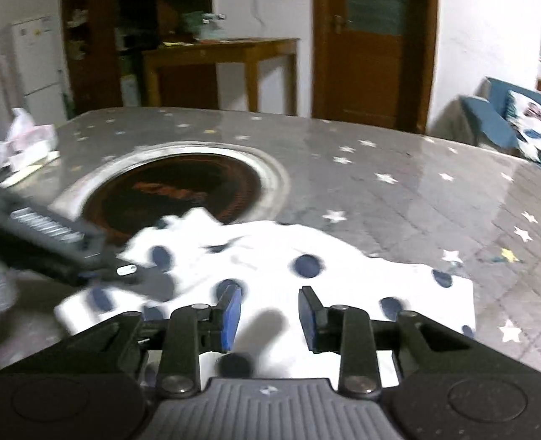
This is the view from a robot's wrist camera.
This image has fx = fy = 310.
how far the garment at (310,263) from the spot at (161,224)
I need it in centimetres.
approx 11.3 centimeters
What distance is there between the spot at (323,268) and the counter at (415,195), in centimetres?
Looks like 22.1 centimeters.
From the camera's point of view, which is nearer: the spot at (323,268) or the counter at (415,195)?
Should be the spot at (323,268).
What distance is there between the spot at (58,319) and the spot at (192,66), in centimetres?
Best guess: 270.6 centimeters.
